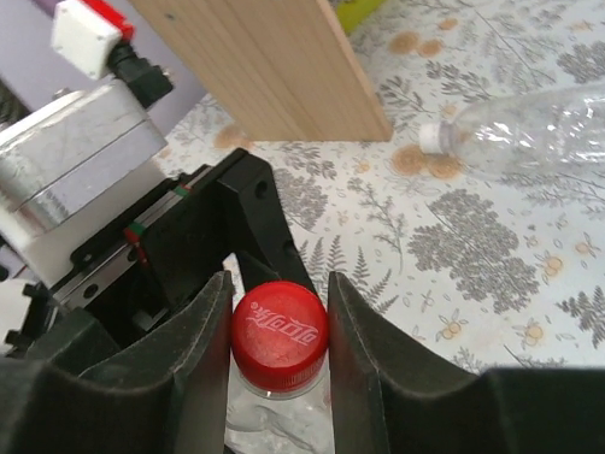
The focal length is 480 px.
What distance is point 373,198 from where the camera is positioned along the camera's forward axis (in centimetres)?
50.3

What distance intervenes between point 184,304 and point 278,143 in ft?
1.398

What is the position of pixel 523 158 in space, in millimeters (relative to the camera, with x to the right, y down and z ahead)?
(193, -60, 416)

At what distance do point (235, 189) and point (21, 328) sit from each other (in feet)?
1.169

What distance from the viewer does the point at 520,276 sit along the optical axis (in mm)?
397

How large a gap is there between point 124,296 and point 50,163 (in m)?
0.083

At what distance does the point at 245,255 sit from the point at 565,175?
333 mm

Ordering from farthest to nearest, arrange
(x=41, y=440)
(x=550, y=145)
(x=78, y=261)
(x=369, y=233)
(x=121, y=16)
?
(x=369, y=233), (x=550, y=145), (x=78, y=261), (x=121, y=16), (x=41, y=440)

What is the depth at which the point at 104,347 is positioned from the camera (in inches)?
5.95

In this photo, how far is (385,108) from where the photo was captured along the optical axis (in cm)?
55.4

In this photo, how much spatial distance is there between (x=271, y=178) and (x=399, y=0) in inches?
21.30

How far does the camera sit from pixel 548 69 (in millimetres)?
478

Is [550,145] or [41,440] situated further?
[550,145]

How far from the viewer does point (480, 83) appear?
1.667 feet

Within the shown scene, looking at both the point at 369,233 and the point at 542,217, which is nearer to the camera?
the point at 542,217

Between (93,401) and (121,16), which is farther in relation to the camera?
(121,16)

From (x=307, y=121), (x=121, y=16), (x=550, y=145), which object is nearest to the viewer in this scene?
(x=121, y=16)

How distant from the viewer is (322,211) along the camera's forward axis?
525 mm

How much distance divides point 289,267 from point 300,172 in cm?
36.6

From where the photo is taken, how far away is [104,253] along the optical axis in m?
0.171

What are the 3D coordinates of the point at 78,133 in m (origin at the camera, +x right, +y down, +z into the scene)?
(-0.057, -0.024, 0.118)

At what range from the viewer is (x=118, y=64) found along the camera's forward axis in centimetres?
14.0

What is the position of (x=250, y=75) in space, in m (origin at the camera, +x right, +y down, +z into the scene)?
(-0.056, -0.162, 0.501)
